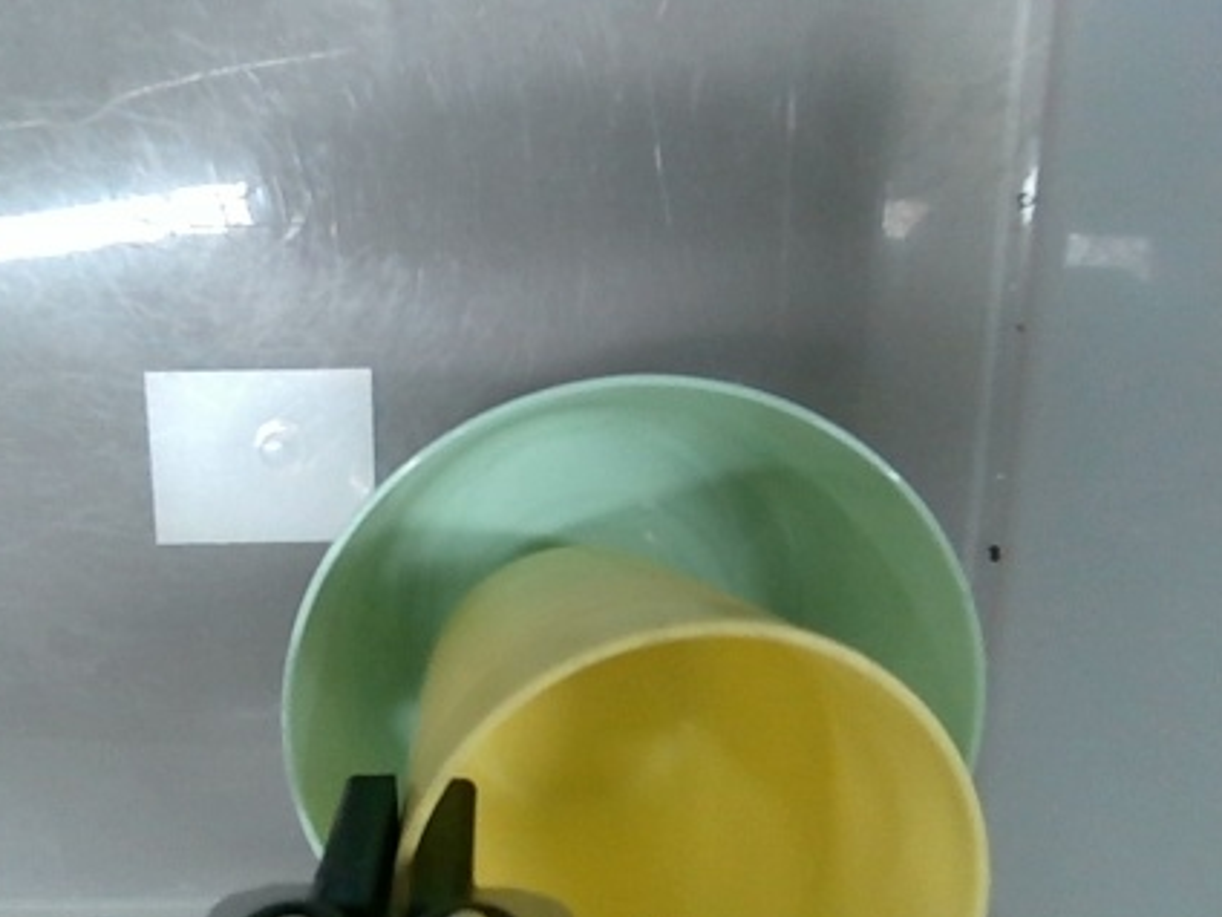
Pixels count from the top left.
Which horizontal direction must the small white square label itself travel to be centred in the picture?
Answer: right
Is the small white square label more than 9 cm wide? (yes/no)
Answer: no
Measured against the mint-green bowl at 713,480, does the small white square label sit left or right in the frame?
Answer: left
